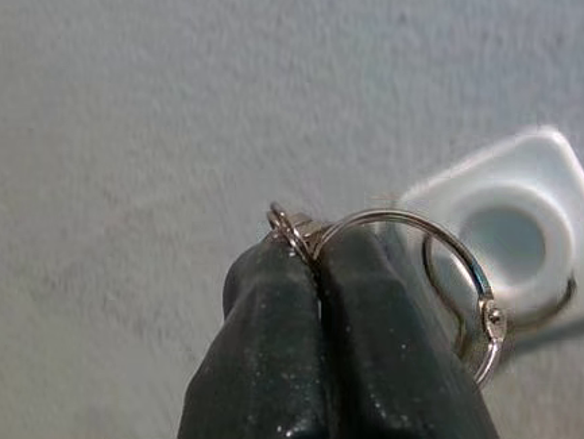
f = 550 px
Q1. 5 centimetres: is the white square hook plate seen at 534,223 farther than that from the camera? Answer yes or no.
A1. Yes.

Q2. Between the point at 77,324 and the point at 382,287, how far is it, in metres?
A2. 0.138 metres.

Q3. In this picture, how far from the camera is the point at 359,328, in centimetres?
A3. 6.9 centimetres.

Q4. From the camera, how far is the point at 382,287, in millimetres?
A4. 85 millimetres.

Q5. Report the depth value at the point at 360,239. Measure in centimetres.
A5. 11.5 centimetres.

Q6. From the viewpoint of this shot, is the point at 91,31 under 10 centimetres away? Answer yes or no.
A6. No.

